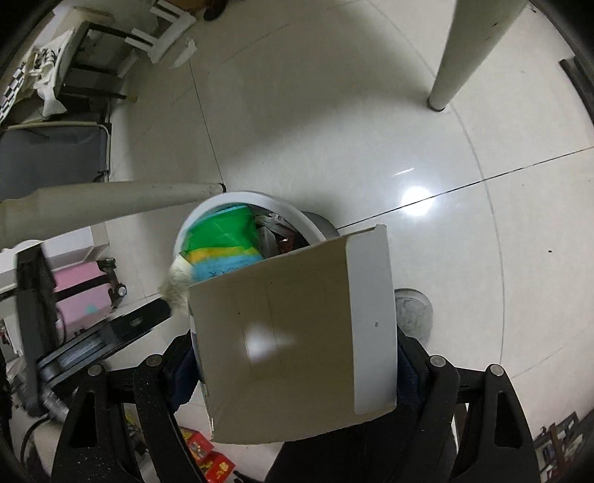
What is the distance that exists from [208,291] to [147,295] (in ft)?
2.43

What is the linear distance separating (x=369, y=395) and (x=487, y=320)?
0.46 m

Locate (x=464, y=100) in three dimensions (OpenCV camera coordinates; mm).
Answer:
(310, -286, 271)

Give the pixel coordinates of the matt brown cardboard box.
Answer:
(293,334)

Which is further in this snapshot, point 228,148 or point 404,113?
point 228,148

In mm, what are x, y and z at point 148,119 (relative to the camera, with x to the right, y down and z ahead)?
(-458, -406, 495)

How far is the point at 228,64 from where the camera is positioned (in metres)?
0.39

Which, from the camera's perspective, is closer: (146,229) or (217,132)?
(217,132)

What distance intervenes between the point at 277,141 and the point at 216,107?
0.19 metres

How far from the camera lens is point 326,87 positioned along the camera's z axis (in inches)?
13.75

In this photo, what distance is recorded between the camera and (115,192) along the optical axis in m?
0.26

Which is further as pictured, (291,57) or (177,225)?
(177,225)

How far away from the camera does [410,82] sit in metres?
0.30

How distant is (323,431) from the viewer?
0.230 feet

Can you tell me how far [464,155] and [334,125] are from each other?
246 millimetres

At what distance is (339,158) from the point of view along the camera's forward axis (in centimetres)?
37.5

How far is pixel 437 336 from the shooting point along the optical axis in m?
0.38

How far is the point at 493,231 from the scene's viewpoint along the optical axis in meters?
0.31
